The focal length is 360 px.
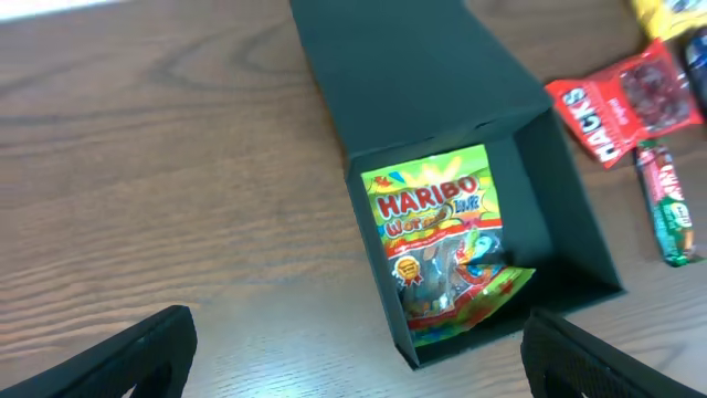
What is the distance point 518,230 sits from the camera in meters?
0.390

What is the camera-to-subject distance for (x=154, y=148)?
37.6cm

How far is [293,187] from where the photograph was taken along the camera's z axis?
0.380m

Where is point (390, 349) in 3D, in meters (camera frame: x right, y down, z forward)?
(0.034, 0.152, 0.362)

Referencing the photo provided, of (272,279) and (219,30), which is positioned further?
(219,30)

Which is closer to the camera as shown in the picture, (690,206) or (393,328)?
(393,328)

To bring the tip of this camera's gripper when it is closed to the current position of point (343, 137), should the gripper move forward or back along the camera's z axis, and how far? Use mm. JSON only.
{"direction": "forward", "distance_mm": 221}

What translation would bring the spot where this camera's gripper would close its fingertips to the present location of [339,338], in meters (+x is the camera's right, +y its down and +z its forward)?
(-0.016, 0.107, 0.265)

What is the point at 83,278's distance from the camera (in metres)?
0.351

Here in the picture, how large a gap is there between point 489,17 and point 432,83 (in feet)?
0.527

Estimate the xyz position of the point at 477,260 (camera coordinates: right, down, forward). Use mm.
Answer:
(124, 63, 368)

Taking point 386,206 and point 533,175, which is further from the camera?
point 533,175

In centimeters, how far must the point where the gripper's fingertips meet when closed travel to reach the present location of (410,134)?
24.4

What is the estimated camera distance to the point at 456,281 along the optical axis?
349 millimetres

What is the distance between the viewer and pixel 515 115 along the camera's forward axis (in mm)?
329

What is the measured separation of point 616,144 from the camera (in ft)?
1.271

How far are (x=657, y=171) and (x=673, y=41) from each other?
184mm

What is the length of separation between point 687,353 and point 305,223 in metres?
0.433

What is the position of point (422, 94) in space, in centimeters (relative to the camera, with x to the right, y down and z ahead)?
(6.3, -9.9, 34.1)

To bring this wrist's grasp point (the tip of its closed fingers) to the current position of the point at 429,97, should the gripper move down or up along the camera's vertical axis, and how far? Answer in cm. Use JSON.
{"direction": "up", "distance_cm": 12.9}

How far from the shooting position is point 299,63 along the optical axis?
0.403 m

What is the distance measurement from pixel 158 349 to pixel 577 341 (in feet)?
0.297

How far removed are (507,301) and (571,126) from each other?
0.677 feet

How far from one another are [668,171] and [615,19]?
0.202 m

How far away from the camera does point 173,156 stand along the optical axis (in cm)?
37.7
